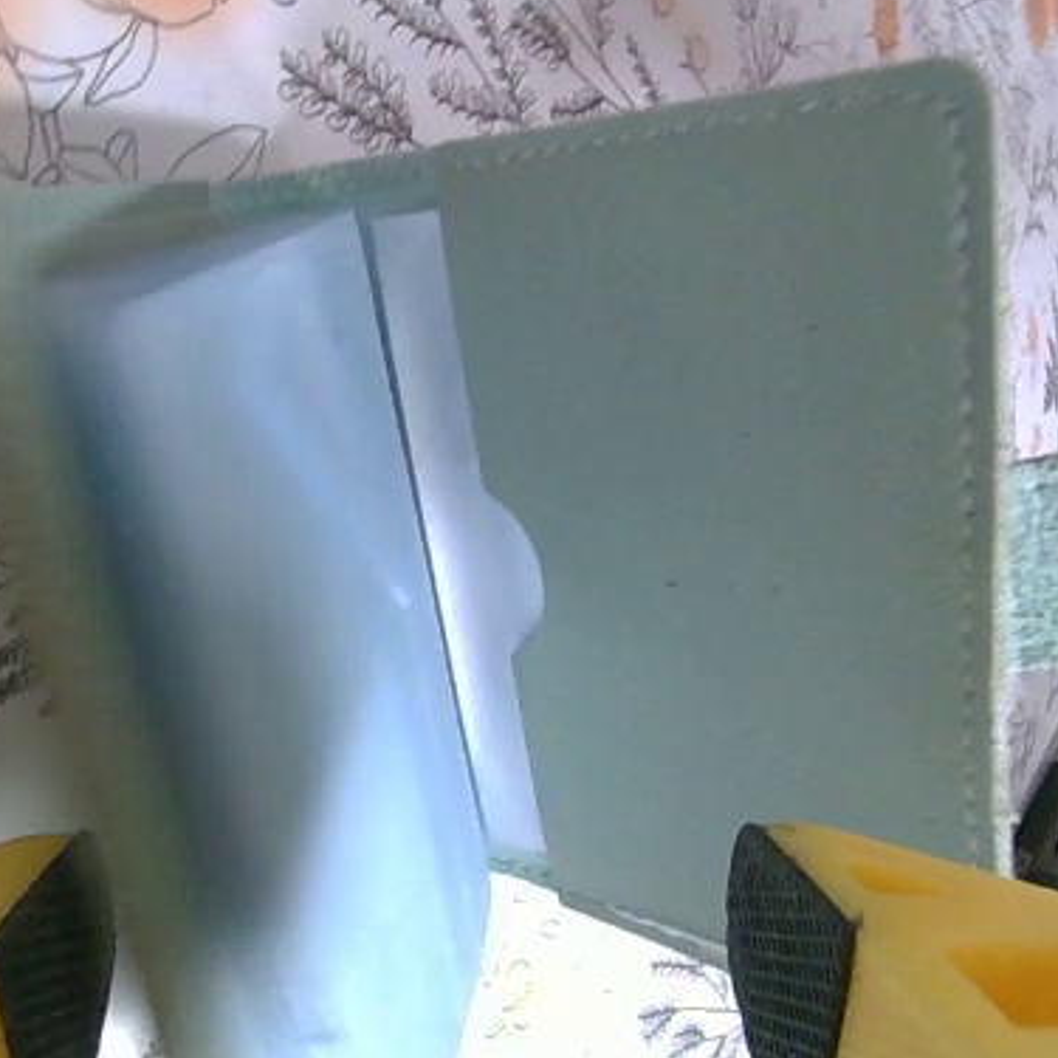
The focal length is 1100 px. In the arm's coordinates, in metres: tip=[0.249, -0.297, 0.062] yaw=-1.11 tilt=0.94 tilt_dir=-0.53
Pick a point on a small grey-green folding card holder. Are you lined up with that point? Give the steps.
Small grey-green folding card holder: at (537, 509)
Where the gripper would land if lowered vertically: (111, 785)
Error right in the picture ≈ 0.043 m
Error up in the picture ≈ 0.030 m
Picture right, in the arm's axes = (cos(yaw), sin(yaw)) = (cos(-1.11), sin(-1.11)) = (0.445, -0.896)
Picture up, in the arm's axes = (-sin(yaw), cos(yaw)) = (0.896, 0.445)
Move = error right · picture right + error up · picture up = 0.043 · (0.445, -0.896) + 0.030 · (0.896, 0.445) = (0.046, -0.025) m
Goal = tip + move = (0.249, -0.297) + (0.046, -0.025) = (0.295, -0.322) m
Distance to move = √(0.046² + (-0.025)²) = 0.052 m
Lined up (within 0.02 m)? 0.052 ≥ 0.02, so no
